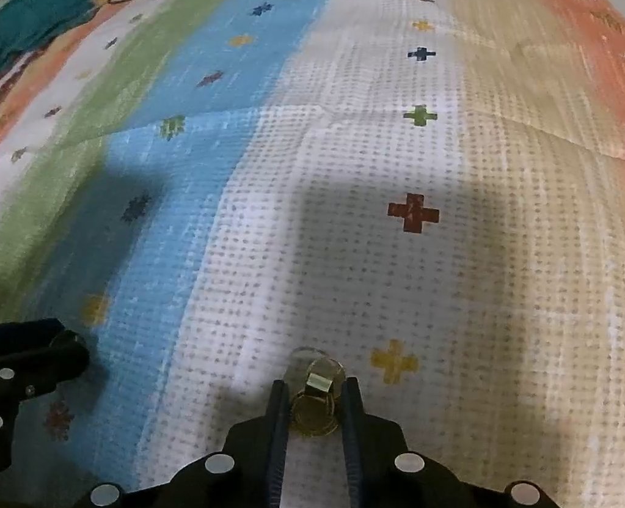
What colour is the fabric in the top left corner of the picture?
The fabric in the top left corner is dark teal green.
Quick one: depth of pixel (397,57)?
20.2 cm
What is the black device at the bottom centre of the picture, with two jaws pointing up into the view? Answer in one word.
Gripper
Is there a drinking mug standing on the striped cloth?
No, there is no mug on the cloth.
